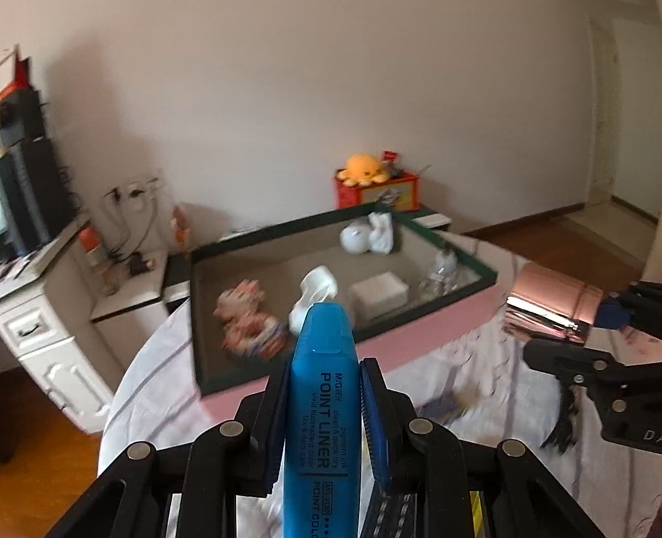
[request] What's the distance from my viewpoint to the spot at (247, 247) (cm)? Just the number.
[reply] 39.9
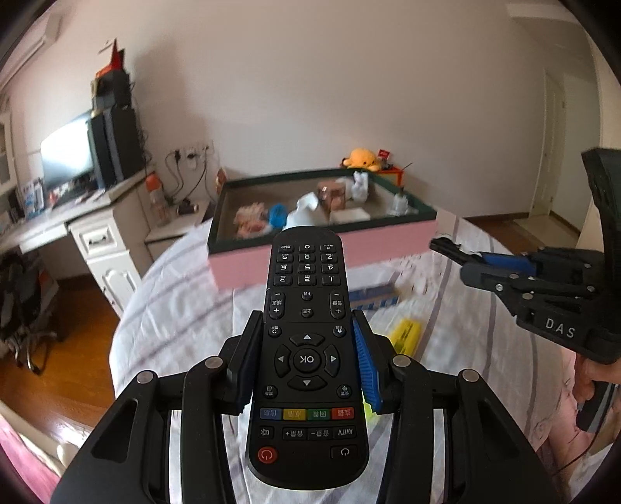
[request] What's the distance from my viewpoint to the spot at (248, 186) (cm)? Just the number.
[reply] 42.0
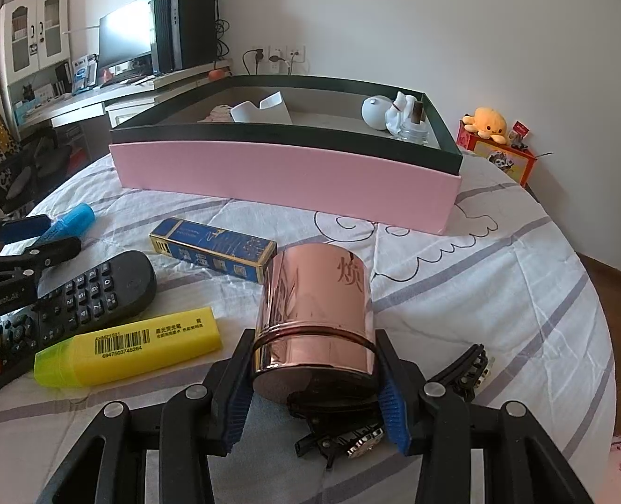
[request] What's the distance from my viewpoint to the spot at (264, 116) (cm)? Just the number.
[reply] 21.6
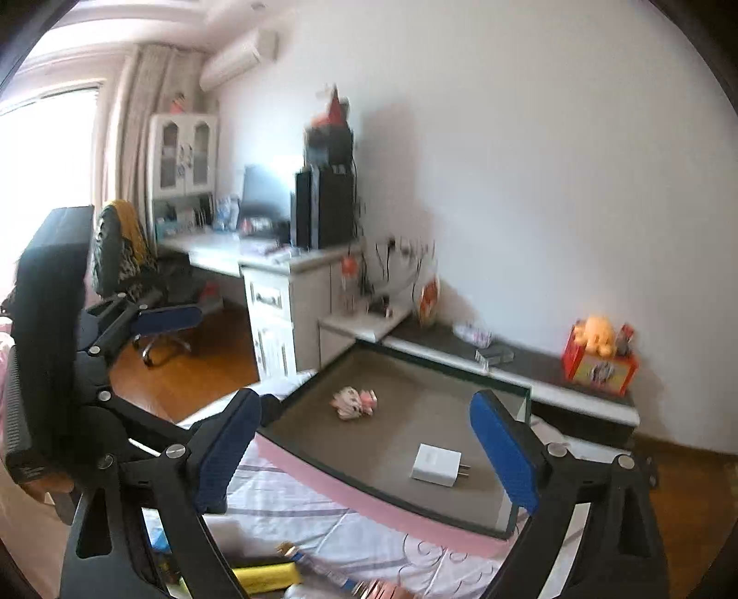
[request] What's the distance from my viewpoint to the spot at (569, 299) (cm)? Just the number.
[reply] 101.0
